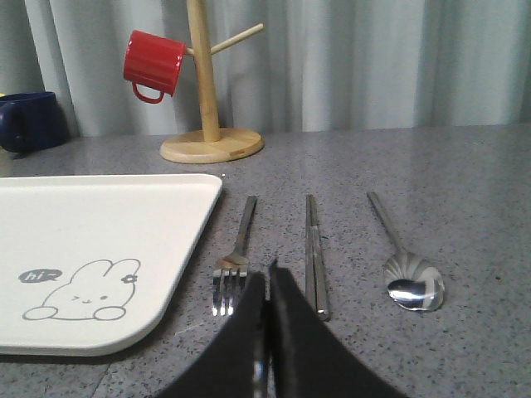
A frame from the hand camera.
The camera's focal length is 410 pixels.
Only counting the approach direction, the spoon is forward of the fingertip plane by thirteen centimetres.
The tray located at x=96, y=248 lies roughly twenty-seven centimetres from the fingertips.
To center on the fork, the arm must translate left.
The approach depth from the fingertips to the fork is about thirteen centimetres.
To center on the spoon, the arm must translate right.
